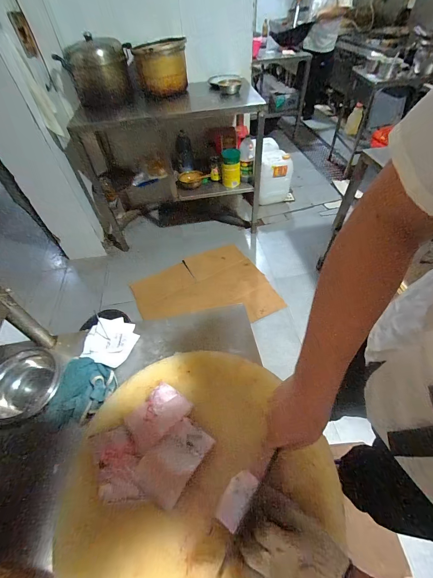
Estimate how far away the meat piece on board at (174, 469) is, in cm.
45.6
